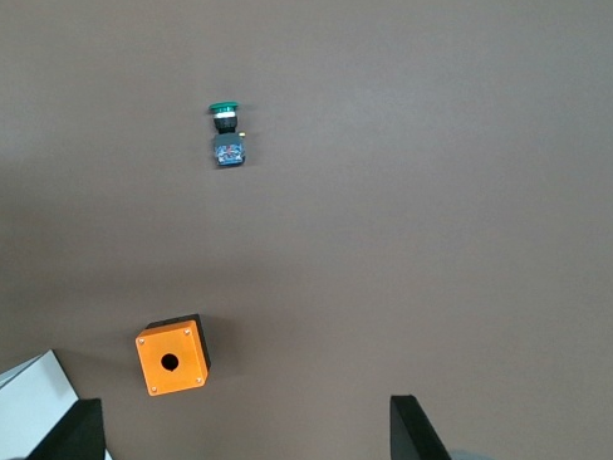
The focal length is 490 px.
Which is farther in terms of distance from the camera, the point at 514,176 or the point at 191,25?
the point at 514,176

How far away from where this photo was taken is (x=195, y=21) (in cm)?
60.8

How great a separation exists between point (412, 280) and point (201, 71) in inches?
15.33

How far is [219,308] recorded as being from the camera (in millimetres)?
650

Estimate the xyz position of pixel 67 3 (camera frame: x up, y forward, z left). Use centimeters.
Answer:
(28.9, 59.8, 30.5)

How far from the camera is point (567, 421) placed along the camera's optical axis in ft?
2.26

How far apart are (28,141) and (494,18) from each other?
622 mm

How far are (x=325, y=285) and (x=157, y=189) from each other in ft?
0.84

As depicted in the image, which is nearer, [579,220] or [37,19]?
[37,19]

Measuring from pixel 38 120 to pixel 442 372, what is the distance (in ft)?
2.09

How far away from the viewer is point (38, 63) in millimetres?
605

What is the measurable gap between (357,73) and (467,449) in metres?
0.53

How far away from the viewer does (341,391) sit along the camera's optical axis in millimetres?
670

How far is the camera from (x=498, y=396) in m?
0.68

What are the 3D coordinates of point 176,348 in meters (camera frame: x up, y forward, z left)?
(-0.147, 0.592, 0.161)

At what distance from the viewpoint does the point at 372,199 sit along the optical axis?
64.3 centimetres

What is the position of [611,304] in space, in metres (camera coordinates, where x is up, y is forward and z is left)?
(-0.101, 0.673, -0.409)

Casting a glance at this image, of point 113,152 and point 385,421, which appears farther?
point 385,421

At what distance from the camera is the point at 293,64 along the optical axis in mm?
620

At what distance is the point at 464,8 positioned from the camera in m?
0.62

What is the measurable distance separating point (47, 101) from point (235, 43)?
0.26 meters
